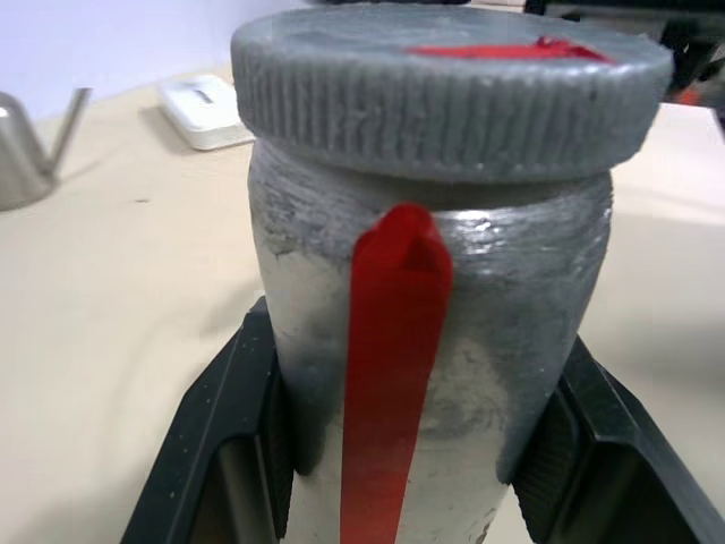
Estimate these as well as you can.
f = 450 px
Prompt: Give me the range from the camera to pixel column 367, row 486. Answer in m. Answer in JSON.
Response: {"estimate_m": 0.064}

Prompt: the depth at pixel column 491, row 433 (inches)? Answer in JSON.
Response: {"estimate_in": 2.4}

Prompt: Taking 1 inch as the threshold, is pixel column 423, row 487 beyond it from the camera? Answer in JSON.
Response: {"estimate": true}

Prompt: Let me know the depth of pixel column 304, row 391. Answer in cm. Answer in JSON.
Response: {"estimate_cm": 6.2}

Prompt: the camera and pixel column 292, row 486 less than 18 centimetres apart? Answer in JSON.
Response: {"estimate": true}

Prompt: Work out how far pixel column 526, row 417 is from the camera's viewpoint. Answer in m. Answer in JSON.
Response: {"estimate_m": 0.061}

